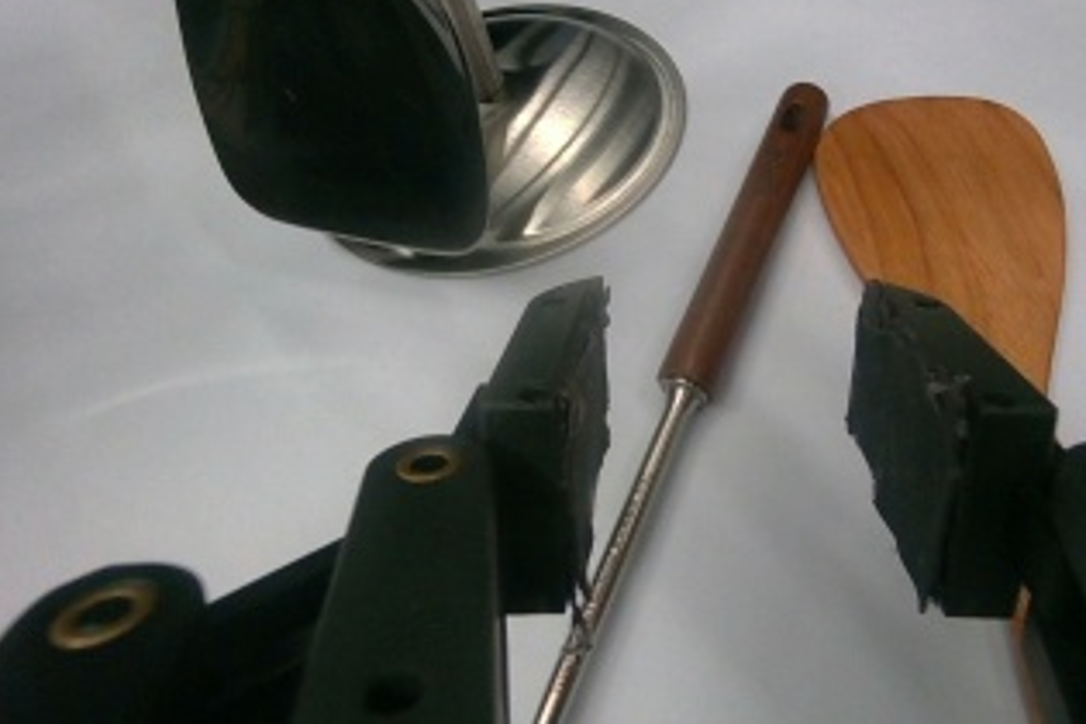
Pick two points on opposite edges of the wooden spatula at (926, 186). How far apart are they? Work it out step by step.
Physical size ≈ 8.7 cm
Endpoints: (833, 127), (1063, 273)
Size in pixels = √((1063 - 833)² + (273 - 127)²) = 272 px
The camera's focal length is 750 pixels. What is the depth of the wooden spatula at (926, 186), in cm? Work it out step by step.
Depth = focal length · physical size / size in pixels = 750 · 8.7 / 272 = 24.0 cm
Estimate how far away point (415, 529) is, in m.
0.062
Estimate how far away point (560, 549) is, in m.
0.077
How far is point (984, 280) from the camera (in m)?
0.220
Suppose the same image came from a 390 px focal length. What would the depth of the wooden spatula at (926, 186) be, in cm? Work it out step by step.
Depth = focal length · physical size / size in pixels = 390 · 8.7 / 272 = 12.5 cm
